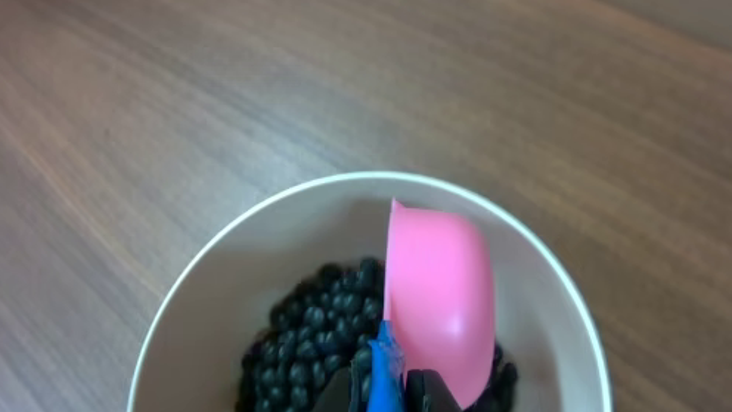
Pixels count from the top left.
> Between point (x=16, y=287) and point (x=3, y=143), which is further from where the shot was taken?
point (x=3, y=143)
> Between point (x=648, y=229) and point (x=577, y=42), which is further from where the shot was taken?
point (x=577, y=42)
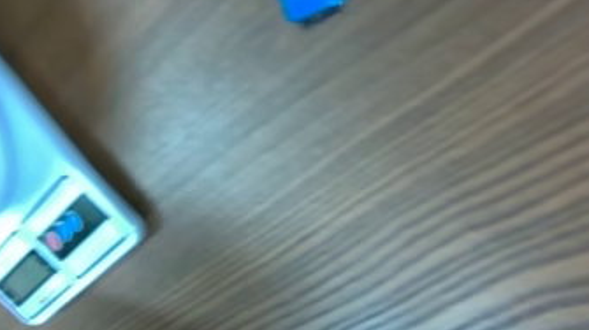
> Between point (x=13, y=262) and point (x=378, y=222), which is further from where the shot was taken?
point (x=13, y=262)
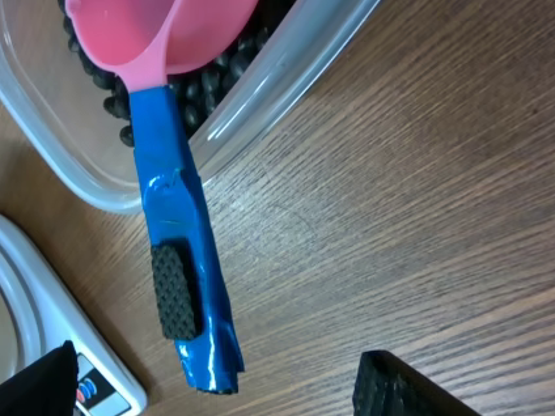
> Between point (x=422, y=275) and point (x=169, y=130), which is further from where the shot was taken?
point (x=422, y=275)
